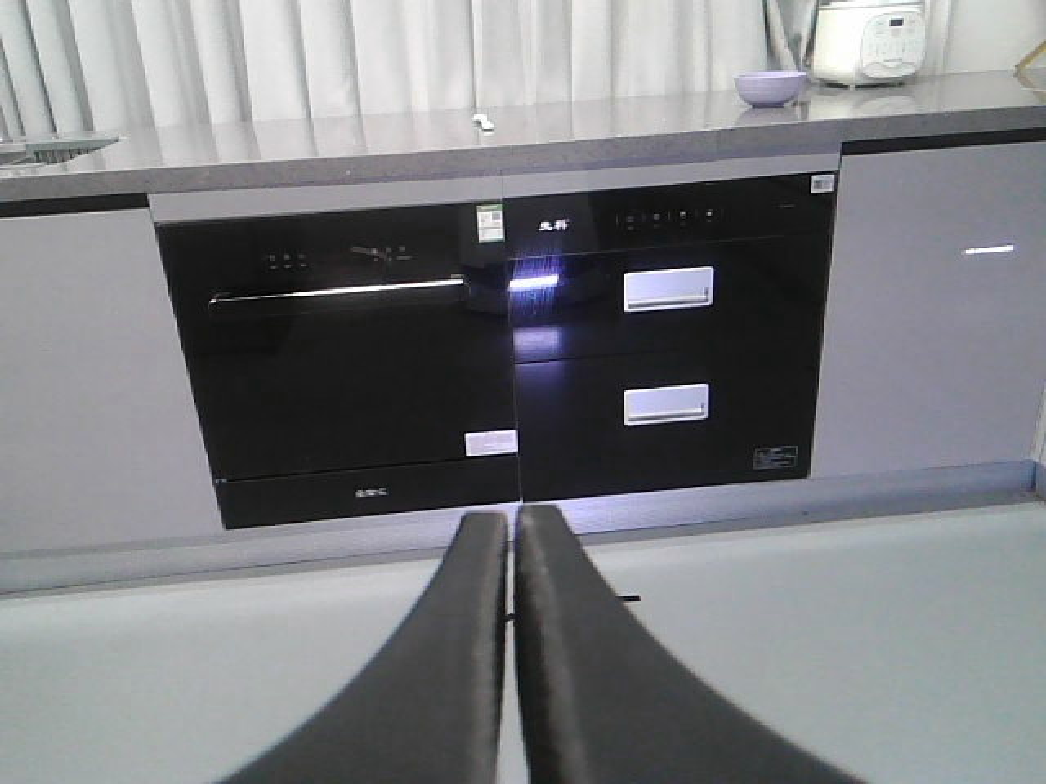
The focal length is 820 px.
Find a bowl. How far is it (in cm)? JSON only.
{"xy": [764, 89], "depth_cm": 154.8}
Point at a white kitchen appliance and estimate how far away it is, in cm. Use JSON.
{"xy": [870, 41], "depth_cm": 174.3}
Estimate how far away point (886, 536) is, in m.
1.644
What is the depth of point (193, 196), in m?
1.364
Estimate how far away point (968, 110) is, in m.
1.389
